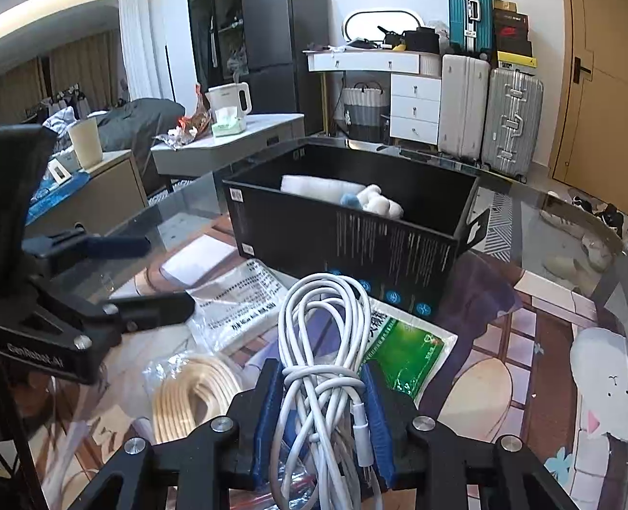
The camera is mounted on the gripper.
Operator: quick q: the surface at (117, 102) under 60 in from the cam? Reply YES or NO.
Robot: NO
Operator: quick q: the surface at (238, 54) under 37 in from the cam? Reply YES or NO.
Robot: NO
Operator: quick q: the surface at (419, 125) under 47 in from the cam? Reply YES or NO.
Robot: NO
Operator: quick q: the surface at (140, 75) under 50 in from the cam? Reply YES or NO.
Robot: NO
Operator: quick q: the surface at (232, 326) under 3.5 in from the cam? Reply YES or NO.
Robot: NO
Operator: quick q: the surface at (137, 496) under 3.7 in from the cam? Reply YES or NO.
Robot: YES
